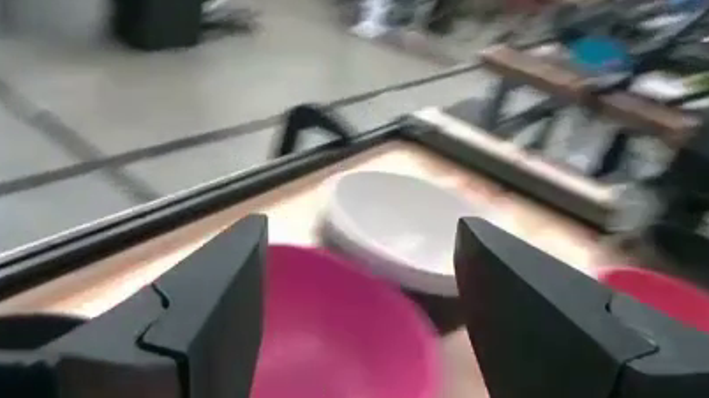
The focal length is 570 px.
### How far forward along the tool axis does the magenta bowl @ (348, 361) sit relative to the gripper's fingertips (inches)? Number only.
8.1

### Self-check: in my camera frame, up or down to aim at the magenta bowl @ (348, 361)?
down

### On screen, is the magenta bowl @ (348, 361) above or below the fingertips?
below

